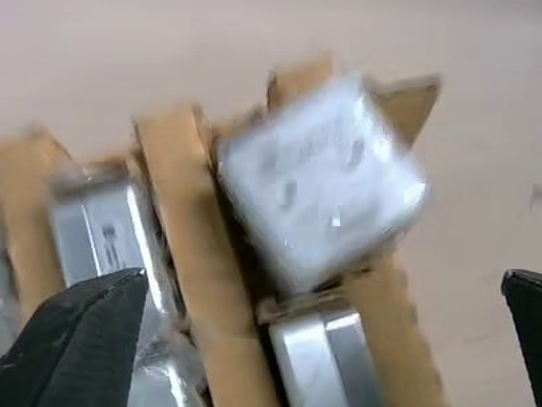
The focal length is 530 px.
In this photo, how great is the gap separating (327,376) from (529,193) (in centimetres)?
11.5

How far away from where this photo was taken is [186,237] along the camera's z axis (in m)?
0.15

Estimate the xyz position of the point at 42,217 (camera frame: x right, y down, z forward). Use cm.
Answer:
(-6.4, 0.4, 15.0)

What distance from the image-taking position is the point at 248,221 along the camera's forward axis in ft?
0.39

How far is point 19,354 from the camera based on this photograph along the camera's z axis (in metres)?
0.07

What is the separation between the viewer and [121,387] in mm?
85

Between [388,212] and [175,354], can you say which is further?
[175,354]

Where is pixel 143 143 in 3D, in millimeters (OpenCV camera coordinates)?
(-38, -18, 161)

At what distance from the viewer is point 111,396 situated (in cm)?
8.0

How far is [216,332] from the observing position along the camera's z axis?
142 mm

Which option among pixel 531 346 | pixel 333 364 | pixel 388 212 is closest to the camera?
pixel 531 346

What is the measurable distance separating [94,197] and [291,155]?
2.35 inches

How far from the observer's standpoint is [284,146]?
11.9 centimetres

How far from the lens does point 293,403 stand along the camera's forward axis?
0.435 ft

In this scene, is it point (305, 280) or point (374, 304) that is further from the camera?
point (374, 304)

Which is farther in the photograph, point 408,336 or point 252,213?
point 408,336

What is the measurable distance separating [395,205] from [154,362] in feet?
0.24

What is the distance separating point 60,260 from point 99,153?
66 millimetres

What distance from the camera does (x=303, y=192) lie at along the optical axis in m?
0.12

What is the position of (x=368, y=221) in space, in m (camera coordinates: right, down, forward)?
(0.021, 0.004, 0.114)

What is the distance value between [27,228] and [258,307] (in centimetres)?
6.9

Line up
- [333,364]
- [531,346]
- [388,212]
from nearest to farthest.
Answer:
[531,346] → [388,212] → [333,364]

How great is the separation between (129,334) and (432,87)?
11.8 centimetres
